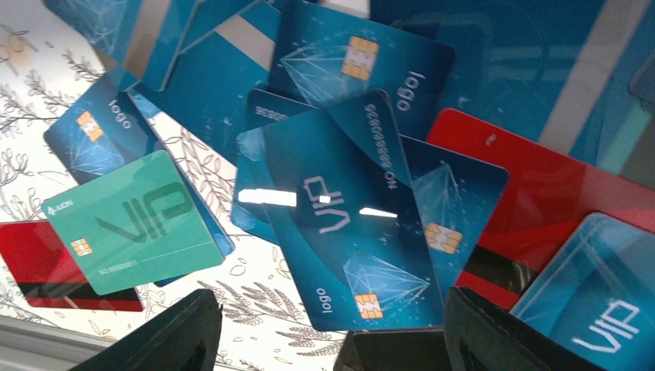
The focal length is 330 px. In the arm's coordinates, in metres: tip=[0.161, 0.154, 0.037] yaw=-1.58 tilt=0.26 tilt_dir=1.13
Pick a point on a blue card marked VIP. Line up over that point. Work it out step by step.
Blue card marked VIP: pixel (340, 223)
Where the gripper would land: (354, 258)
Gap right in the picture ≈ -0.004 m
Gap up in the picture ≈ 0.014 m
Picture right, in the arm's axes = (cos(yaw), sin(yaw)) = (cos(-1.58), sin(-1.58)) = (-0.009, -1.000)
Picture up, in the arm's axes = (-sin(yaw), cos(yaw)) = (1.000, -0.009)
Move = gap right × picture right + gap up × picture up = -0.004 × (-0.009, -1.000) + 0.014 × (1.000, -0.009) = (0.014, 0.004) m
New position = tip + move = (0.161, 0.154) + (0.014, 0.004) = (0.175, 0.158) m
Distance to move = √(0.014² + 0.004²) = 0.015 m
Lined up before moving (within 0.02 m)? 0.015 < 0.02, so yes
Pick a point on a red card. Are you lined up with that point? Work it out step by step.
Red card: pixel (39, 267)
Where the gripper would land: (354, 258)
Gap right in the picture ≈ -0.174 m
Gap up in the picture ≈ -0.031 m
Picture right, in the arm's axes = (cos(yaw), sin(yaw)) = (cos(-1.58), sin(-1.58)) = (-0.009, -1.000)
Picture up, in the arm's axes = (-sin(yaw), cos(yaw)) = (1.000, -0.009)
Move = gap right × picture right + gap up × picture up = -0.174 × (-0.009, -1.000) + (-0.031) × (1.000, -0.009) = (-0.029, 0.174) m
New position = tip + move = (0.161, 0.154) + (-0.029, 0.174) = (0.132, 0.328) m
Distance to move = √((-0.029)² + 0.174²) = 0.176 m
Lined up (within 0.02 m)? 0.176 ≥ 0.02, so no
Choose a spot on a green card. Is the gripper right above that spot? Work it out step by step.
Green card: pixel (136, 220)
Where the gripper would land: (354, 258)
Gap right in the picture ≈ -0.099 m
Gap up in the picture ≈ 0.004 m
Picture right, in the arm's axes = (cos(yaw), sin(yaw)) = (cos(-1.58), sin(-1.58)) = (-0.009, -1.000)
Picture up, in the arm's axes = (-sin(yaw), cos(yaw)) = (1.000, -0.009)
Move = gap right × picture right + gap up × picture up = -0.099 × (-0.009, -1.000) + 0.004 × (1.000, -0.009) = (0.005, 0.099) m
New position = tip + move = (0.161, 0.154) + (0.005, 0.099) = (0.166, 0.253) m
Distance to move = √(0.005² + 0.099²) = 0.099 m
Lined up (within 0.02 m)? 0.099 ≥ 0.02, so no
